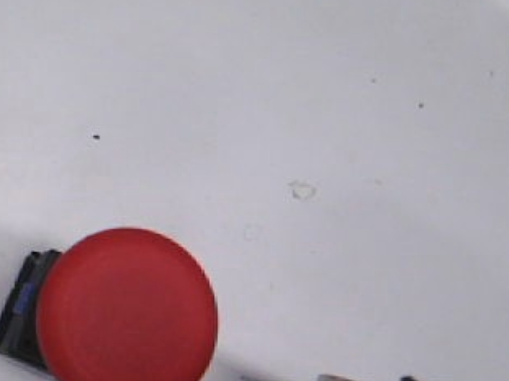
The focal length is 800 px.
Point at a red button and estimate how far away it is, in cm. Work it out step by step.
Pixel: (126, 306)
Edges: (38, 322), (216, 322)
Size in pixels = 216 - 38 = 178 px
Physical size ~ 3.7 cm
Depth = focal length * physical size / size in pixels = 800 * 3.7 / 178 = 16.6 cm
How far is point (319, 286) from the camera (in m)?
0.263
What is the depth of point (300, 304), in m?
0.260
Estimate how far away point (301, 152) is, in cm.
26.7
